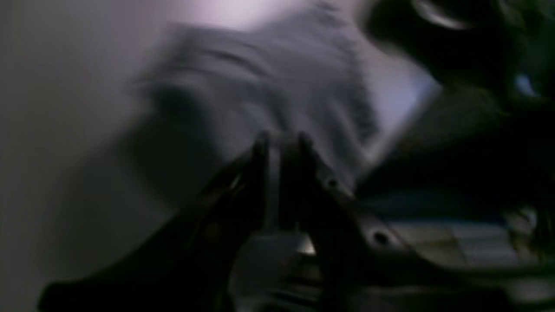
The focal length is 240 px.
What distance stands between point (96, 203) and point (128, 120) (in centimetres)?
5.8

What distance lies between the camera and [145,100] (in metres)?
0.170

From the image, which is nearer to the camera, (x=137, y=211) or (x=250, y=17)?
(x=137, y=211)

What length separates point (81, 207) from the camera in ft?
0.451

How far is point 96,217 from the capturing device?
0.140 metres

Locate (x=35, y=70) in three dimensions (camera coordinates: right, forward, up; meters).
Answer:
(-0.147, 0.137, 0.052)

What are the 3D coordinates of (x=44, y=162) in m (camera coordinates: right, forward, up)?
(-0.135, 0.131, -0.002)

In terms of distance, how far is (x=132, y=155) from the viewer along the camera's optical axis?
0.159 meters

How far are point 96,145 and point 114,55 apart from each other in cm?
6.7

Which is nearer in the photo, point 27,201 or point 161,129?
point 27,201

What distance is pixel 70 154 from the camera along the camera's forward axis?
0.139m

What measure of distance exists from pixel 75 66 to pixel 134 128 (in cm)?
5.1

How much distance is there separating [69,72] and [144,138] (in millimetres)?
58

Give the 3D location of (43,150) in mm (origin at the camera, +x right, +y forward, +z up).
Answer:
(-136, 132, 5)

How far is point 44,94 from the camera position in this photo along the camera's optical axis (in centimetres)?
13.7

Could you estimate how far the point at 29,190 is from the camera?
0.412 feet

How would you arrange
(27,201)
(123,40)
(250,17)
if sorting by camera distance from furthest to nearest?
(250,17)
(123,40)
(27,201)

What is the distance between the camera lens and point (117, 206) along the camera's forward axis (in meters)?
0.148

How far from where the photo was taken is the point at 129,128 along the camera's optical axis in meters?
0.161

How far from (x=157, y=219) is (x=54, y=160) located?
0.218 feet

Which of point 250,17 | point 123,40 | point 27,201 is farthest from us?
point 250,17

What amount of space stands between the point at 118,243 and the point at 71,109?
0.287 ft

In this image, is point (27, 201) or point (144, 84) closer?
point (27, 201)
